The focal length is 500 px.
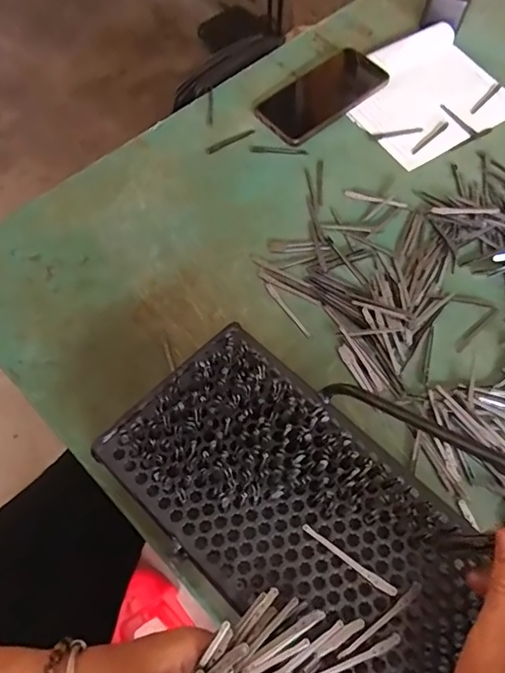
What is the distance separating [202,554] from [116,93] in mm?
1506

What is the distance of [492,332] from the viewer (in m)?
0.481

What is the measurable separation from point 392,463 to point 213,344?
0.521 ft

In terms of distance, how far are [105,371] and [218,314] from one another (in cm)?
11.7

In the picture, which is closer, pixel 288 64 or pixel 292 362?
pixel 292 362

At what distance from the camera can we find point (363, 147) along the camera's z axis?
586 mm

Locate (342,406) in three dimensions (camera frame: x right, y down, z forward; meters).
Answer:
(0.078, 0.061, 0.438)

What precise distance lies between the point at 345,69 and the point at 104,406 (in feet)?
1.633

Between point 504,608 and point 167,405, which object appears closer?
point 504,608

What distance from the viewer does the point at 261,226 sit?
531 millimetres

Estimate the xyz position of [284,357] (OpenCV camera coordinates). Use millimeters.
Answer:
(29, 19, 461)

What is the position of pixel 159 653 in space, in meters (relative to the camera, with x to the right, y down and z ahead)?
(-0.051, 0.173, 0.274)

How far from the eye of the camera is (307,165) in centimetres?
57.2

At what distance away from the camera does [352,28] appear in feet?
2.266

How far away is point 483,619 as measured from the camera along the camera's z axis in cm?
26.2

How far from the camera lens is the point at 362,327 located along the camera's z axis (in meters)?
0.471

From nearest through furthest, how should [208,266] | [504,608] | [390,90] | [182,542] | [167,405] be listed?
[504,608]
[182,542]
[167,405]
[208,266]
[390,90]

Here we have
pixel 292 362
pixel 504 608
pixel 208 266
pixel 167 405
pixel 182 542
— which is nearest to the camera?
pixel 504 608

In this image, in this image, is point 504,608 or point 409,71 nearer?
point 504,608

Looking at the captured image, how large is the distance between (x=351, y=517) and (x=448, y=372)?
188mm

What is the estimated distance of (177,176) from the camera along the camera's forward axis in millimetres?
559

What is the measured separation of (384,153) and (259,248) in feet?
0.656

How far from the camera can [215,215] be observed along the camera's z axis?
0.535 m
